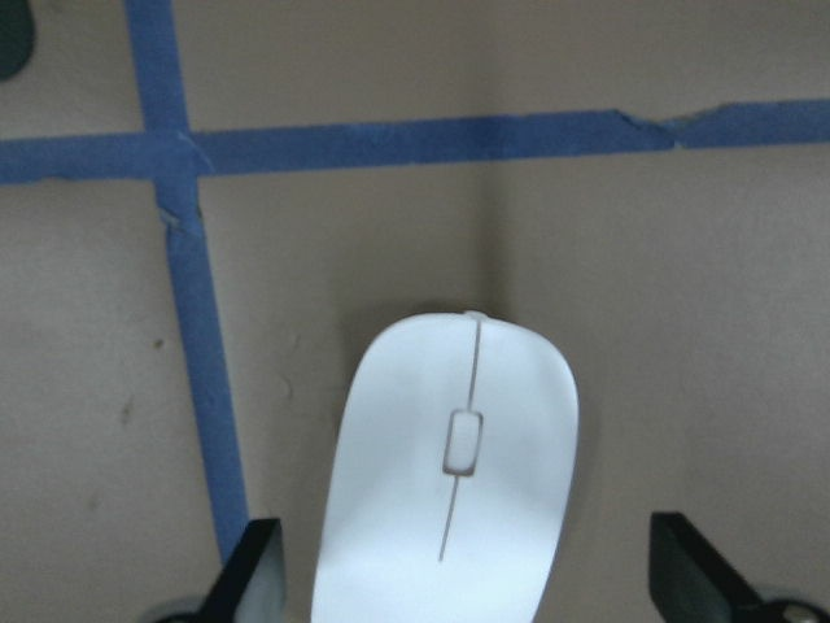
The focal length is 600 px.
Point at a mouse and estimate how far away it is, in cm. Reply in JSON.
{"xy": [448, 480], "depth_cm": 14.5}
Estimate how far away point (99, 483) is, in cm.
16.1
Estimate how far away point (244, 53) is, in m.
0.130
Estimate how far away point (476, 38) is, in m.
0.130
